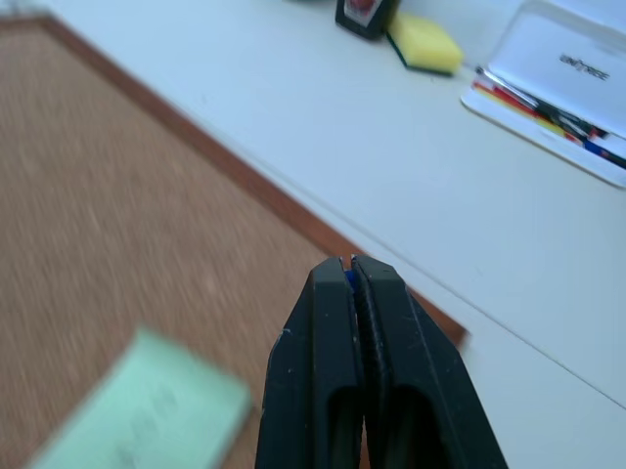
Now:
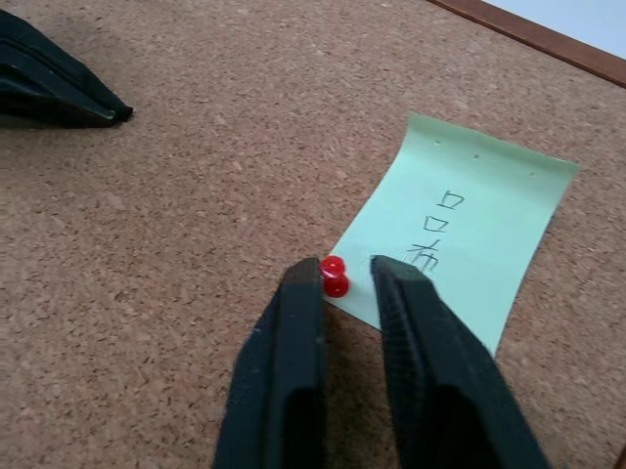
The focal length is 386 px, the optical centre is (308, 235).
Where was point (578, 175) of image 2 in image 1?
hidden
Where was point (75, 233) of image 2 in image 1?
out of view
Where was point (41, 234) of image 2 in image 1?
out of view
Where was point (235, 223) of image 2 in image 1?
out of view
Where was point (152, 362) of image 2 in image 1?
out of view
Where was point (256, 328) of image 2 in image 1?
on the gripper
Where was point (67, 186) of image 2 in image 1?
out of view
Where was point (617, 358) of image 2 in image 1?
out of view
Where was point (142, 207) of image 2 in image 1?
out of view
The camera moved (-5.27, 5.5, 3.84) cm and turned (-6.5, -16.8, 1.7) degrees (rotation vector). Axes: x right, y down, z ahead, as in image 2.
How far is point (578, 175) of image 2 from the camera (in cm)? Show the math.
Match in image 1: hidden, so can't triangulate
Depth: about 13.4 cm
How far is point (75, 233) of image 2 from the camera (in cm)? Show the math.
Match in image 1: out of view, so can't triangulate
Depth: about 11.7 cm
